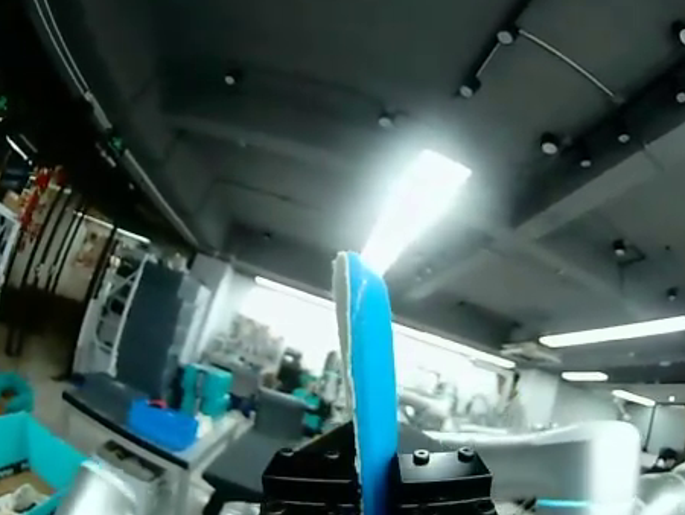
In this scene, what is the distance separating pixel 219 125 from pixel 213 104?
1.026 ft

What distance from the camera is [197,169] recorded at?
167.73 inches

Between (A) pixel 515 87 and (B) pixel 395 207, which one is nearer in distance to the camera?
(A) pixel 515 87

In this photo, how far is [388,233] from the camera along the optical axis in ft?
8.707

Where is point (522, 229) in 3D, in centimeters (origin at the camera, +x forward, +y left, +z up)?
(237.5, -147.8, 27.9)

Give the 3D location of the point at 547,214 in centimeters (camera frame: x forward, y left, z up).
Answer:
(206.3, -151.5, 38.2)

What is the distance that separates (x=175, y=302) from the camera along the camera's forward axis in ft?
5.319

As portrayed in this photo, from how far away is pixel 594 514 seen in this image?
0.152 m

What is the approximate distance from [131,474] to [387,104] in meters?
3.012

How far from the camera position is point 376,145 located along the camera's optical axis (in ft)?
9.132

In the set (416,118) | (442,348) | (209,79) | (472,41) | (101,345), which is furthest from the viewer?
(442,348)

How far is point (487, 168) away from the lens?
7.978ft

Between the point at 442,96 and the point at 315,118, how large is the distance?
117.2 cm

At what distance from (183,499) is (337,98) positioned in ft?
9.328

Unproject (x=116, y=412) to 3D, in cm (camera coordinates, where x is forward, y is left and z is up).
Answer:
(113.4, 112.0, -67.2)

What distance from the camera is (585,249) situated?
8.951 feet

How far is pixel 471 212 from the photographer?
2801 millimetres

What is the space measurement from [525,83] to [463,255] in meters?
2.004

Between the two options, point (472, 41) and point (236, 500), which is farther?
point (472, 41)

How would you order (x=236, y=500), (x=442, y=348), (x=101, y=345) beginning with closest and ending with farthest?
(x=236, y=500), (x=101, y=345), (x=442, y=348)

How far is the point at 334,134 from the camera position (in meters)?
2.867

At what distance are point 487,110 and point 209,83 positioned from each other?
2532mm

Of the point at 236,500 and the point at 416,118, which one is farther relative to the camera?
the point at 416,118
